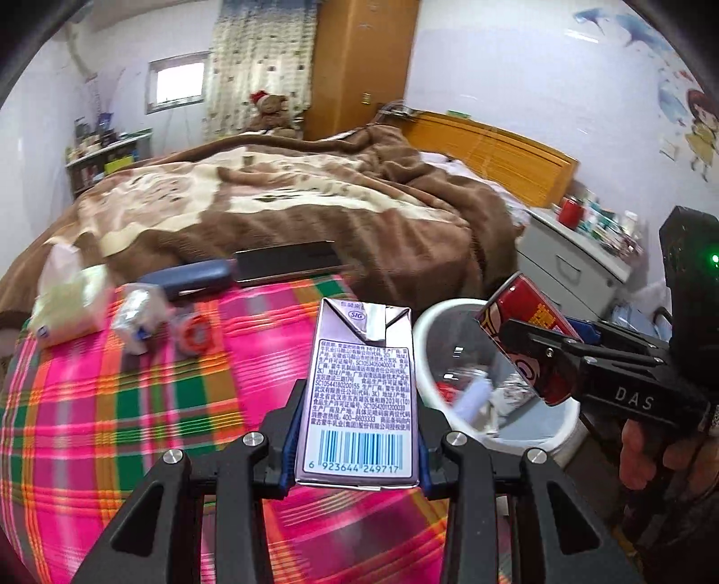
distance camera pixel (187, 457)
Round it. Estimated at 0.06m.
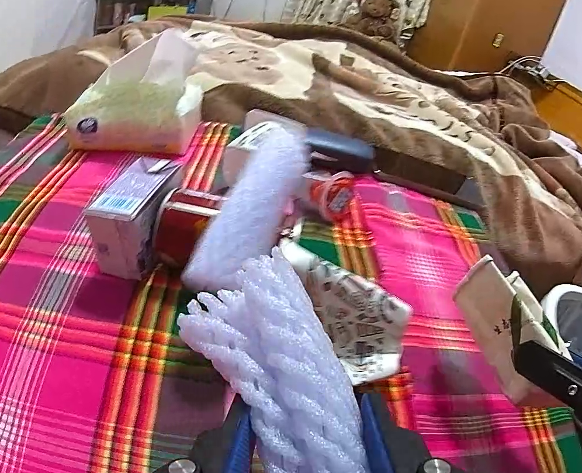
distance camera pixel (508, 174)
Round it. Estimated at 0.68m.
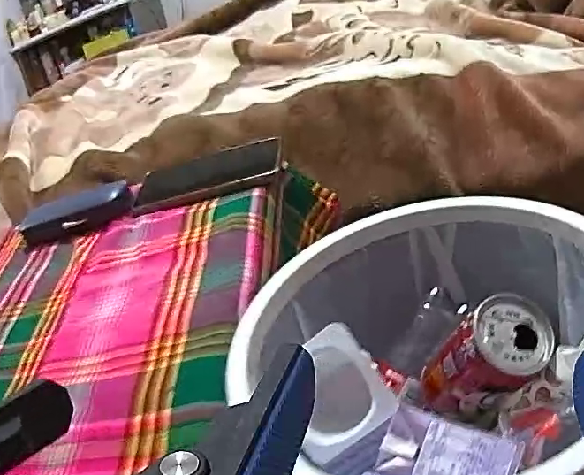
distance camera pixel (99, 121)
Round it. Estimated at 1.13m.
